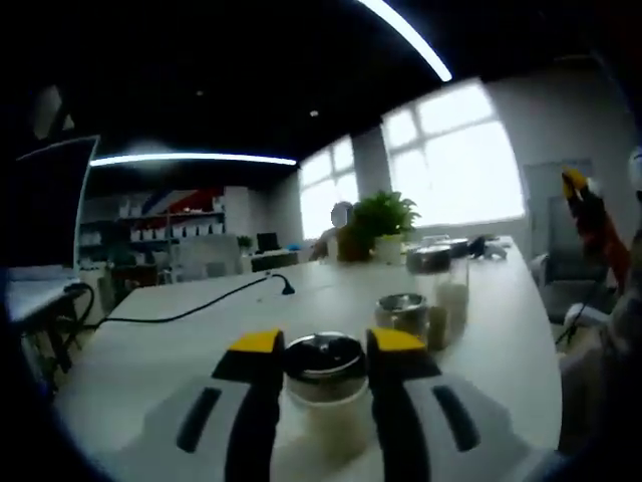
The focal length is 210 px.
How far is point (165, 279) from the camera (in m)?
2.021
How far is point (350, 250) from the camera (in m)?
1.213
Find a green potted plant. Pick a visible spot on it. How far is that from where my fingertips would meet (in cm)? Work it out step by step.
Where the fingertips would meet: pixel (322, 320), depth ~ 12.4 cm
Green potted plant: pixel (382, 216), depth ~ 105.4 cm
Ahead = object depth - fingertip depth = 105.4 - 12.4 = 93.0 cm
Right of the fingertips ~ 29.0 cm
Down from the fingertips ~ -16.8 cm
Total distance = sqrt(ahead**2 + right**2 + down**2) = sqrt(93.0**2 + 29.0**2 + (-16.8)**2) = 98.9 cm
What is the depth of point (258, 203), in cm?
557.5
